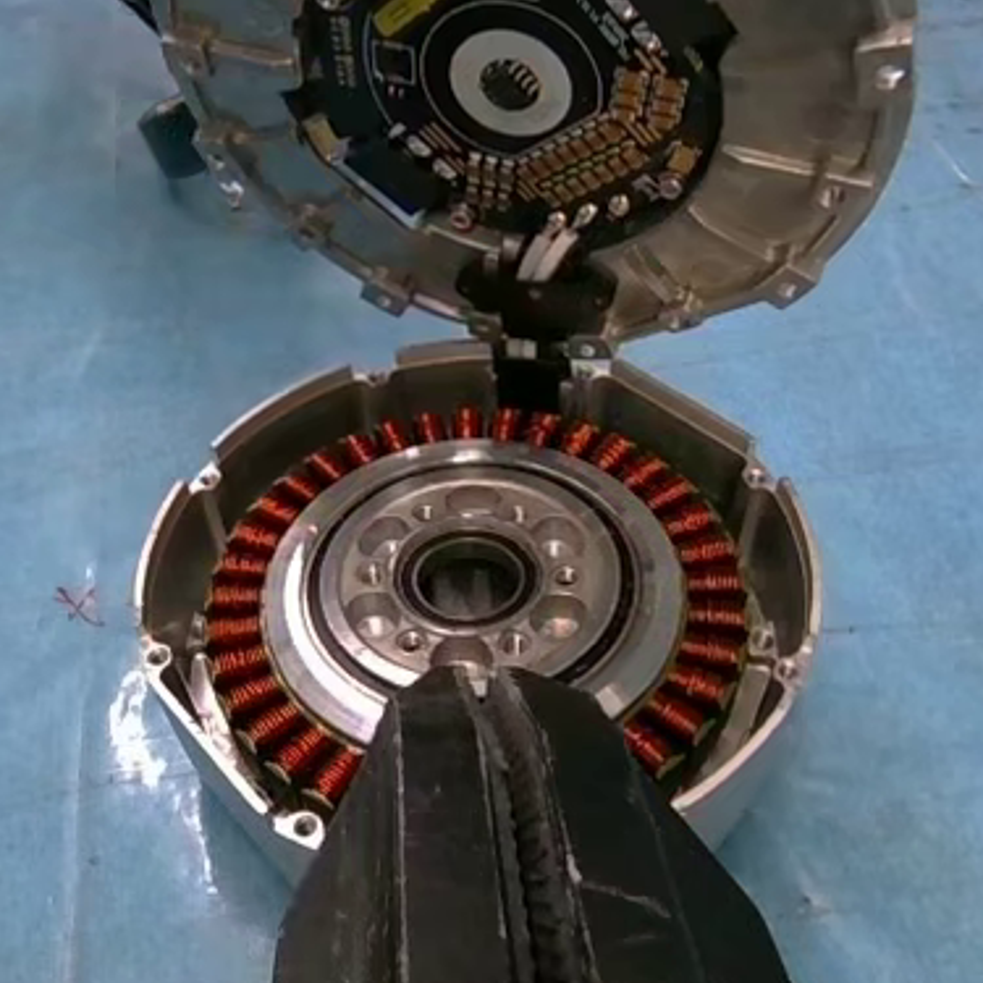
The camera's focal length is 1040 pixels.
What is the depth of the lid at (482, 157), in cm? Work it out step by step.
True span ≈ 8.7 cm
Opposite edges: (208, 157), (895, 157)
Apparent span = 895 - 208 = 687 px
Distance = focal length · true span / apparent span = 1040 · 8.7 / 687 = 13.2 cm
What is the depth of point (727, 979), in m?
0.06
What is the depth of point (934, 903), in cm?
14.5
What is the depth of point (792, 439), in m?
0.20
